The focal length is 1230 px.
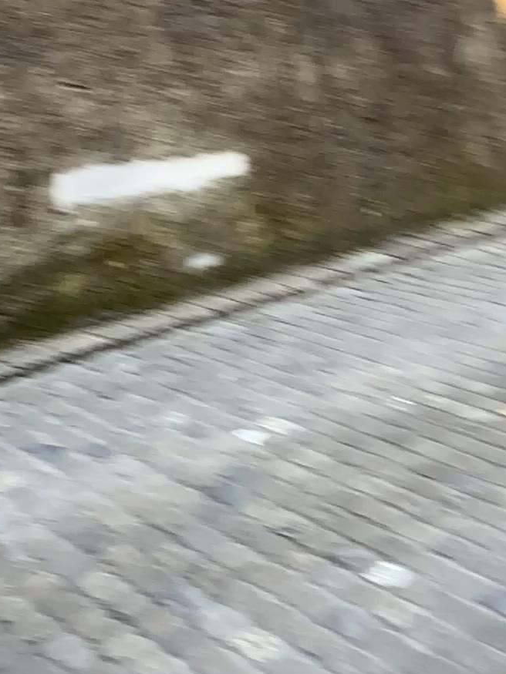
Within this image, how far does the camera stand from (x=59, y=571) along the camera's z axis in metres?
2.63

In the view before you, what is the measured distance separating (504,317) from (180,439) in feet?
5.26

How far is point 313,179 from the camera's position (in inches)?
194

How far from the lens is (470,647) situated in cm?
246

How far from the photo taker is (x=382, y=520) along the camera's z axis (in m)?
2.94

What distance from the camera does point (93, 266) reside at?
4.09m

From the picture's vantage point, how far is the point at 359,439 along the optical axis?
338 cm

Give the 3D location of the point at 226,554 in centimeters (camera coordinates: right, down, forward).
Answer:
(-6, 48, 274)

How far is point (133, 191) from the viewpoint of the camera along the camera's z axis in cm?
416

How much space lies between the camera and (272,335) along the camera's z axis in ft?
13.9

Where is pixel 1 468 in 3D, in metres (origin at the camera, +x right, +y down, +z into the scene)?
(-0.63, 0.33, 3.09)

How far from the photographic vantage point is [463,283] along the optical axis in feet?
16.1

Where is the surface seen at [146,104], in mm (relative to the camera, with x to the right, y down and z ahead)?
(-365, -796, 4168)
